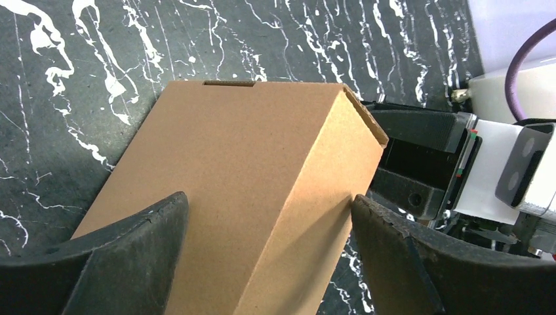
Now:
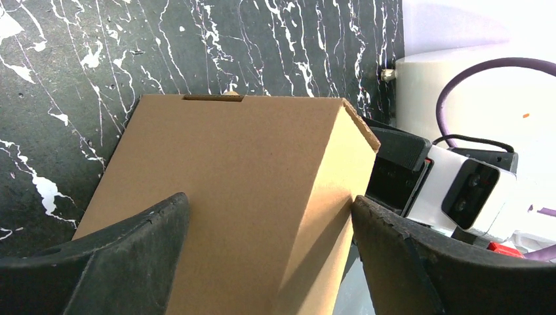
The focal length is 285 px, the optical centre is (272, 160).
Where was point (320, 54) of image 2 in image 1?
[372, 83]
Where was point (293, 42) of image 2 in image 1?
[340, 74]
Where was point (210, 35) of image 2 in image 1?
[259, 77]
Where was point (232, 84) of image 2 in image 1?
hidden
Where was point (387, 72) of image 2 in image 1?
[459, 92]
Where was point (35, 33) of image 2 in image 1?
[132, 92]
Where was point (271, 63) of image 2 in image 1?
hidden
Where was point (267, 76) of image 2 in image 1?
hidden
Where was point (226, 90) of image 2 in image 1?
hidden
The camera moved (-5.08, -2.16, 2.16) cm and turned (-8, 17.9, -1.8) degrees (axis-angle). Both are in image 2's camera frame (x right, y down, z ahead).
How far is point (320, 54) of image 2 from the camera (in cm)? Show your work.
Match in image 1: (372, 83)
Lens distortion: small
Without the rotation = (372, 83) rotated by (8, -17.9, 1.8) degrees = (284, 46)
Disparity in x = 284 - 320 = -36 px
Pixels from centre = 284 - 272 = 12 px
Depth = (focal length · move right - pixels from centre · move ahead) / disparity = (285 · (-5.08) - 12 · 2.16) / (-36) = (-1447.8 - 25.92) / (-36) = -1473.72 / (-36) = 40.9 cm
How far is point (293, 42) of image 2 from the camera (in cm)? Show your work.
Match in image 1: (340, 74)
Lens distortion: small
Without the rotation = (340, 74) rotated by (8, -17.9, 1.8) degrees = (254, 32)
Disparity in x = 254 - 293 = -39 px
Pixels from centre = 254 - 272 = -18 px
Depth = (focal length · move right - pixels from centre · move ahead) / disparity = (285 · (-5.08) - (-18) · 2.16) / (-39) = (-1447.8 - (-38.88)) / (-39) = -1408.92 / (-39) = 36.1 cm
